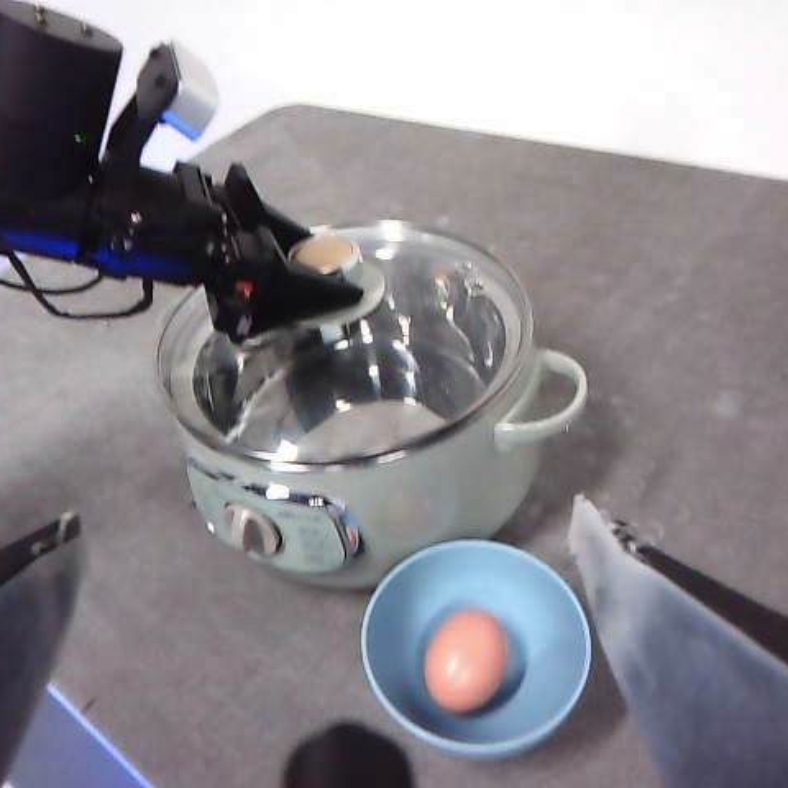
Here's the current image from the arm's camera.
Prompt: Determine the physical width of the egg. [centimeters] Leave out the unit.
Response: 4.4

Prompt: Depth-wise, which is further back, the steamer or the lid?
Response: lid

